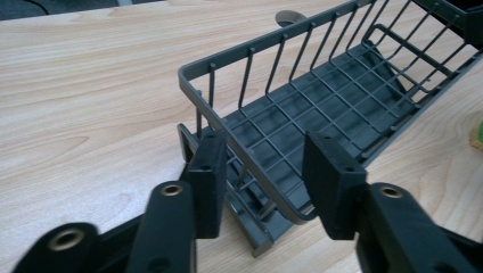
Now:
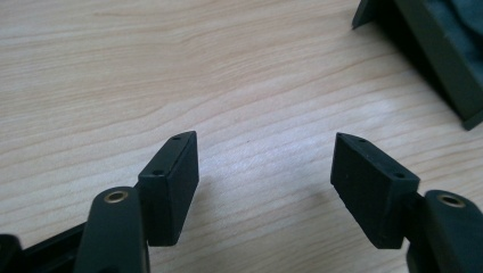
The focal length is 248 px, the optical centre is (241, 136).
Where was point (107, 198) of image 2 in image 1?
on the gripper
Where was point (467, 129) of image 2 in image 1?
out of view
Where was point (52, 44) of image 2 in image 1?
out of view
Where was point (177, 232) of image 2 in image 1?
on the gripper
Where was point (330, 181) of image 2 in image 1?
on the gripper
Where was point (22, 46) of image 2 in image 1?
out of view
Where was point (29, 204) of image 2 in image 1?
out of view
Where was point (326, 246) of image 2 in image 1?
out of view
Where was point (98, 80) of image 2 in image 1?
out of view
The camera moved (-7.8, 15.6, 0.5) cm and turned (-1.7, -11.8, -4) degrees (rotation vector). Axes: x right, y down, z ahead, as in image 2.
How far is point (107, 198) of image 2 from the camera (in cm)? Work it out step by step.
Same point in image 1: it moves with the camera, so can't triangulate
Depth by eye ≈ 6.4 cm
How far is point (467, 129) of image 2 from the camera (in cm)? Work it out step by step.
Same point in image 1: out of view, so can't triangulate
Depth by eye ≈ 13.1 cm
